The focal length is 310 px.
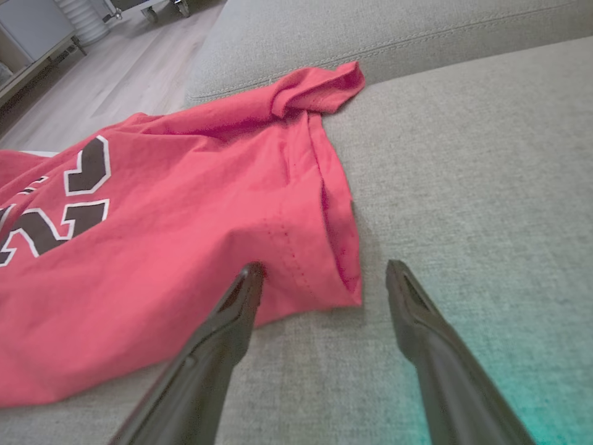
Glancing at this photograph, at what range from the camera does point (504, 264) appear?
0.10m

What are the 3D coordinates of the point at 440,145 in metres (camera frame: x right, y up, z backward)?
(0.076, 0.040, -0.158)

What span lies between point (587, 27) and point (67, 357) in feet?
1.71

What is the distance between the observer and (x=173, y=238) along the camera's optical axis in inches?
6.12

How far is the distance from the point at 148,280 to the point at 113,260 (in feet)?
0.10

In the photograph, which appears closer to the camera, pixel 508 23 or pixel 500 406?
pixel 500 406

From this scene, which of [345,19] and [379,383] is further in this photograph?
[345,19]

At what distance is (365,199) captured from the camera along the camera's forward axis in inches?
5.84

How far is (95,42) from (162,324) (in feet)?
10.82

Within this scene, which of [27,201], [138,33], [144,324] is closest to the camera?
[144,324]

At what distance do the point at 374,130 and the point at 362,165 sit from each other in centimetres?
3.2

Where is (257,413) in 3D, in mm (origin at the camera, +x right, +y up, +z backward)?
(-13, -64, -99)

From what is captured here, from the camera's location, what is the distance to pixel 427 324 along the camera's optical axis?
0.248 feet

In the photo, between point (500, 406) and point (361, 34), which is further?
point (361, 34)

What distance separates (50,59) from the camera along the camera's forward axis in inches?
98.26

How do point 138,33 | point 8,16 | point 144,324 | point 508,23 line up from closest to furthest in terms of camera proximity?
point 144,324 → point 508,23 → point 8,16 → point 138,33

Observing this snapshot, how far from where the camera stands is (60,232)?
0.19 metres

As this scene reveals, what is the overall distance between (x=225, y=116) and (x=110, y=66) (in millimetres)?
2224

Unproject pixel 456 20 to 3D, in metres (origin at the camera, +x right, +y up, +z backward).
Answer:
(0.171, 0.216, -0.326)

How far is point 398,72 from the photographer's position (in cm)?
34.7

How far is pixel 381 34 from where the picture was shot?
0.35 meters

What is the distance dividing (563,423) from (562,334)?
2.6cm

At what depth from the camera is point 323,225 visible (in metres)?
0.11
